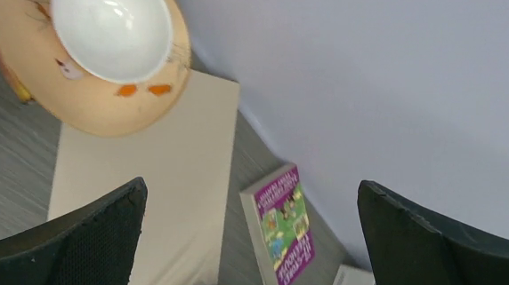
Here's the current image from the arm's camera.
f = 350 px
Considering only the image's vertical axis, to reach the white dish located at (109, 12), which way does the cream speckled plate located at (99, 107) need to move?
up
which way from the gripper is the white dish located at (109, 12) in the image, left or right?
left
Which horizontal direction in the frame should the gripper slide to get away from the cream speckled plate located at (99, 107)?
right
